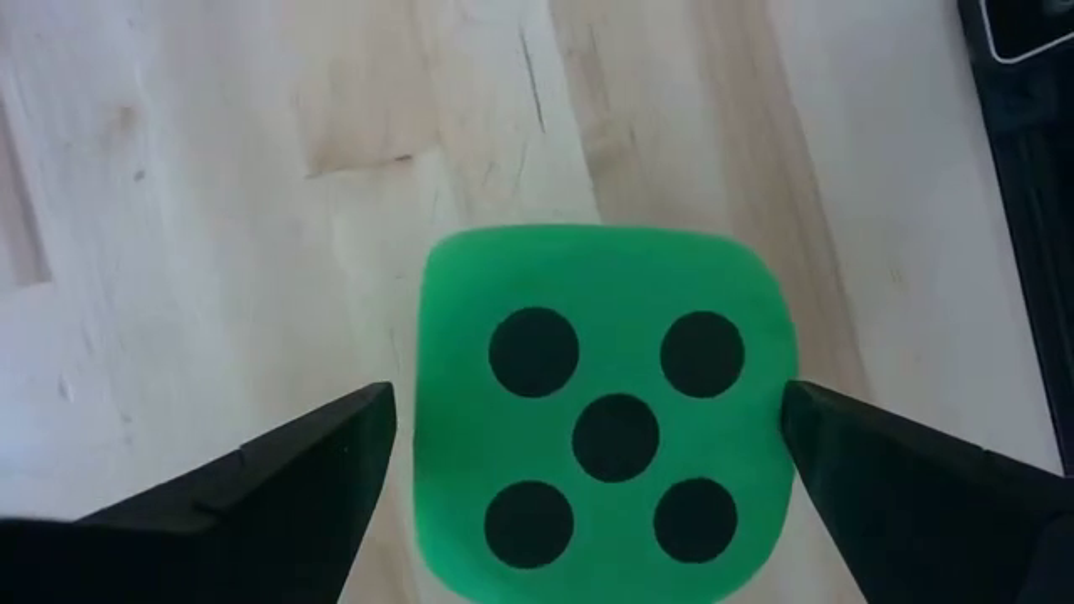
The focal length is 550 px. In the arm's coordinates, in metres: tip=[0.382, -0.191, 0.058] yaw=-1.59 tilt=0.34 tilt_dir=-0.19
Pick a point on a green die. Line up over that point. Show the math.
Green die: at (609, 361)
Where the gripper would land: (591, 402)
Offset right in the image ≈ 0.003 m
Offset up in the image ≈ 0.008 m
Image right, in the arm's axes = (cos(yaw), sin(yaw)) = (cos(-1.59), sin(-1.59)) = (-0.019, -1.000)
Image up, in the arm's axes = (-sin(yaw), cos(yaw)) = (1.000, -0.019)
Move = offset right × image right + offset up × image up = 0.003 × (-0.019, -1.000) + 0.008 × (1.000, -0.019) = (0.008, -0.003) m
Goal = tip + move = (0.382, -0.191) + (0.008, -0.003) = (0.390, -0.194) m
Length of the move = √(0.008² + (-0.003)²) = 0.009 m
Lined up to begin with (within 0.02 m)? 0.009 < 0.02, so yes
